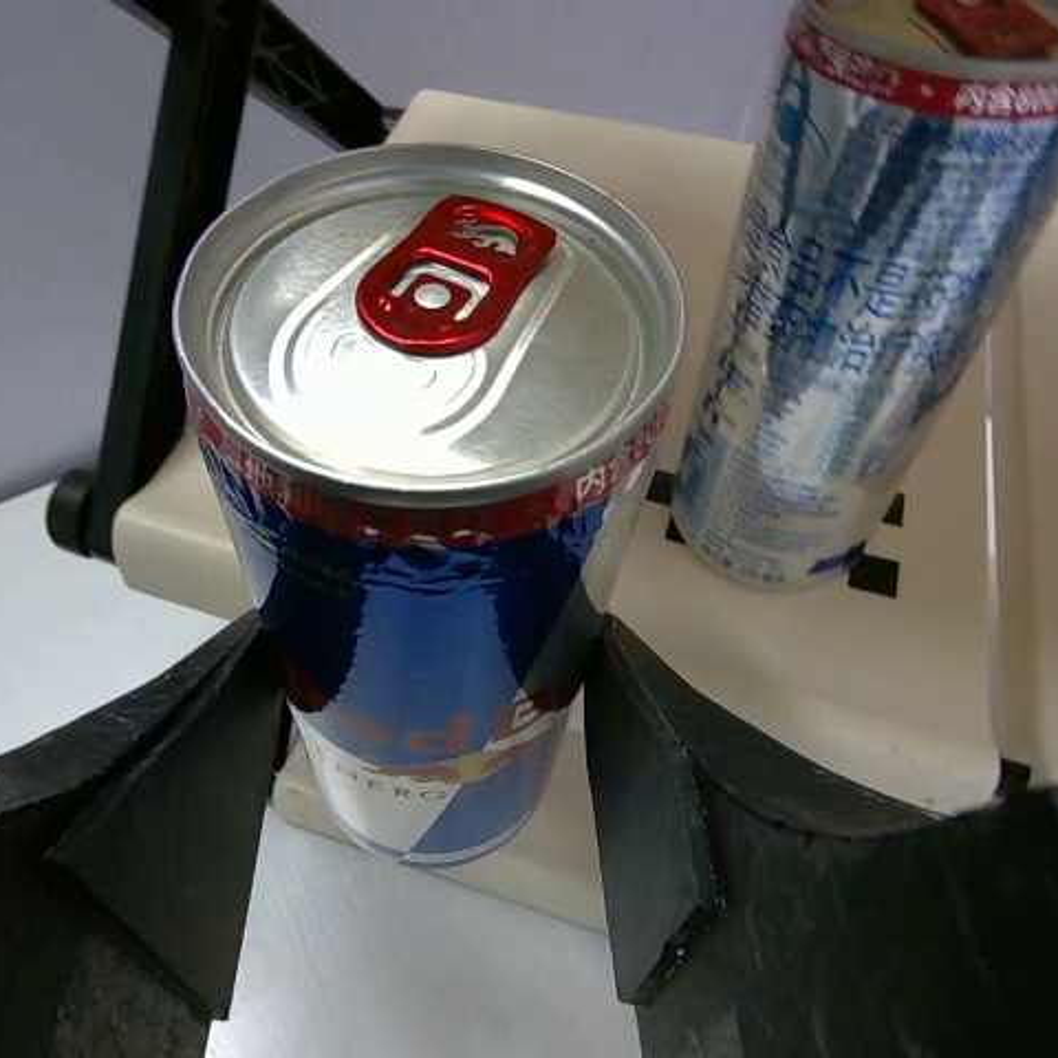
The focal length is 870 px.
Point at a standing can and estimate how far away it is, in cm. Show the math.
Pixel: (887, 289)
Endpoints: (748, 183), (990, 318)
Span in the image = √((990 − 748)² + (318 − 183)²) = 277 px
True span ≈ 5.2 cm
Distance from the camera = focal length × true span / span in the image = 870 × 5.2 / 277 = 16.3 cm
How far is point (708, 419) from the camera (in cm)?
21.0
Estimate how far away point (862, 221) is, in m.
0.15
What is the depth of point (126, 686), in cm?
45.6
